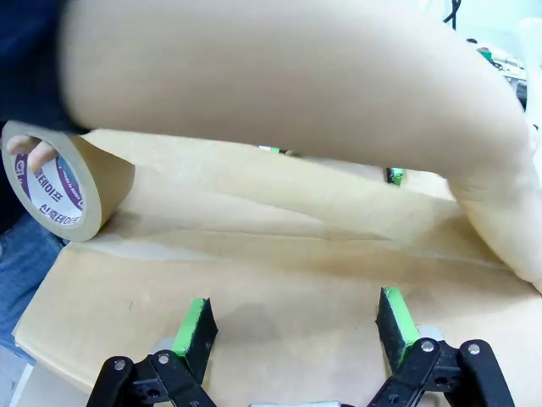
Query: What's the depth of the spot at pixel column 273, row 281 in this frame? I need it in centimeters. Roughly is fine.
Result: 17cm
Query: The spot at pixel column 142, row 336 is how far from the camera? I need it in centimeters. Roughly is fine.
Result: 14cm
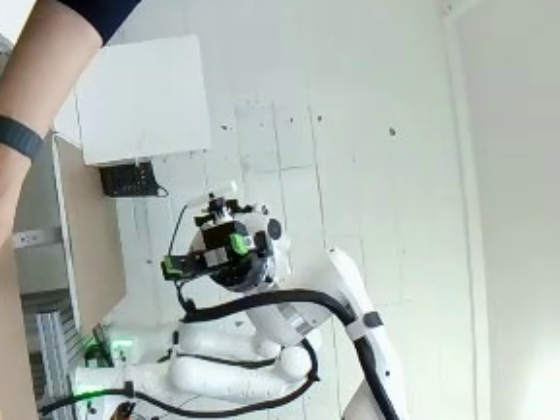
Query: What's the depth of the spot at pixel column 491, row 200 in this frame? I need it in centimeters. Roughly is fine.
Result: 293cm
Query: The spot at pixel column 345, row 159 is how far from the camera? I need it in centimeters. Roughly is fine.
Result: 315cm
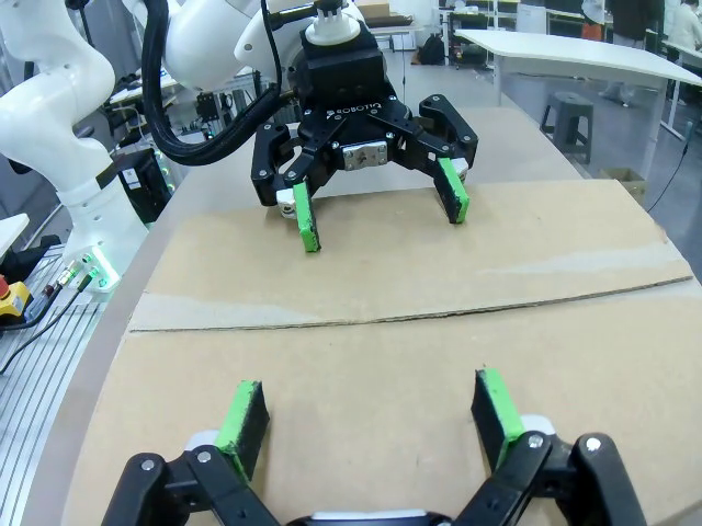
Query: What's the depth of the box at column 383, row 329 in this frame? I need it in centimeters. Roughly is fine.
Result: 17cm
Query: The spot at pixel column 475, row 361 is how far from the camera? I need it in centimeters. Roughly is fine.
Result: 15cm
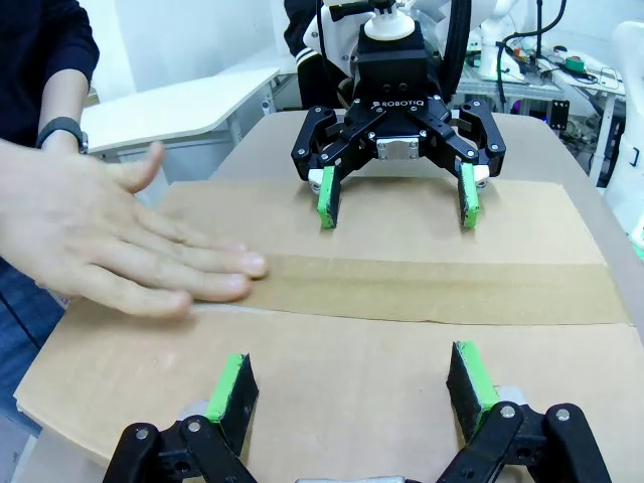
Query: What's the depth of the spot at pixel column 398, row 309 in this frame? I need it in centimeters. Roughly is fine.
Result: 17cm
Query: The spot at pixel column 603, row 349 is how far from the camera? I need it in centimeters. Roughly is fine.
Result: 14cm
